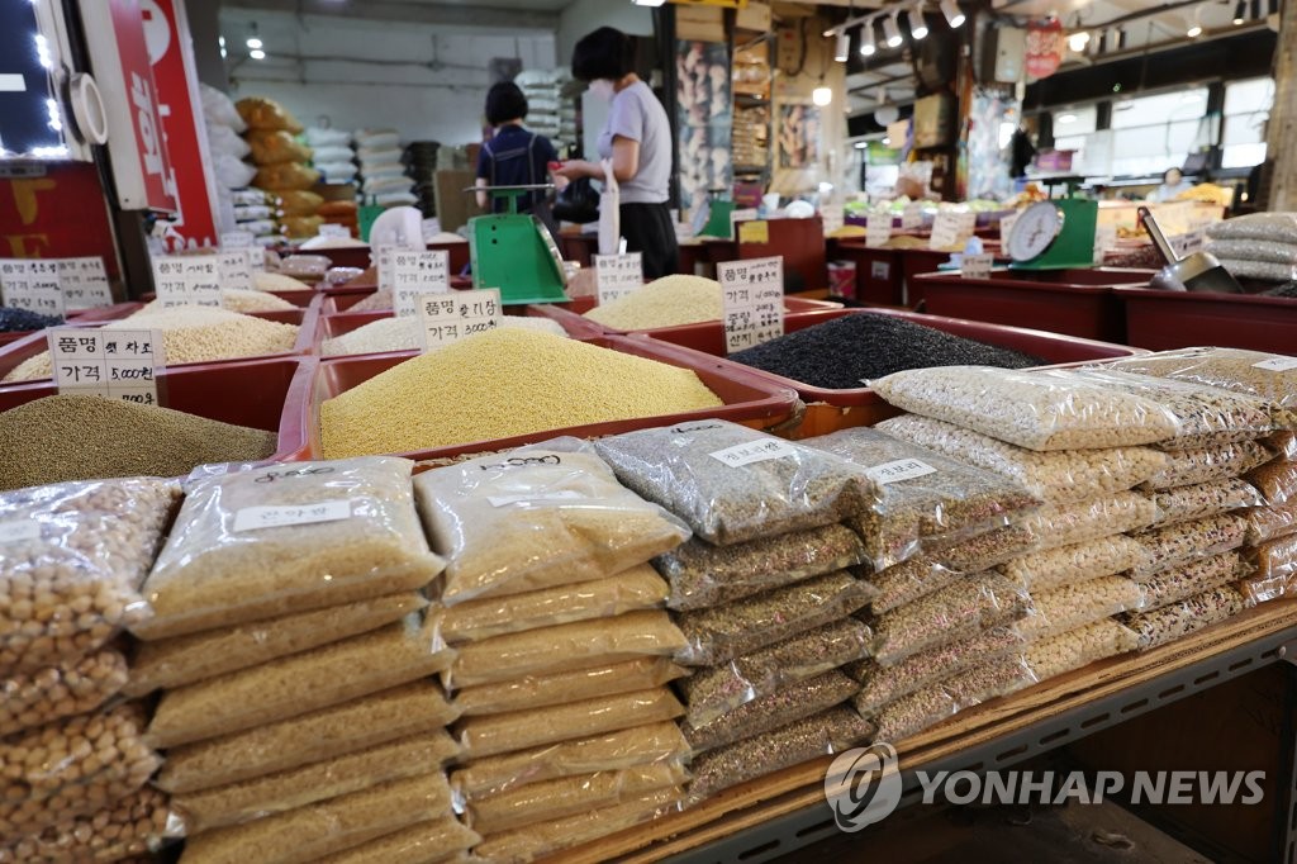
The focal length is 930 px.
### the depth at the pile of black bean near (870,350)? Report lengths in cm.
123.1 cm

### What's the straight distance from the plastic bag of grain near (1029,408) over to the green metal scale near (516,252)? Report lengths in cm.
131.3 cm

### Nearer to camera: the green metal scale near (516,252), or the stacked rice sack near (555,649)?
the stacked rice sack

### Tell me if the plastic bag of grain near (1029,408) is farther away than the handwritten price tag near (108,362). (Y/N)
N

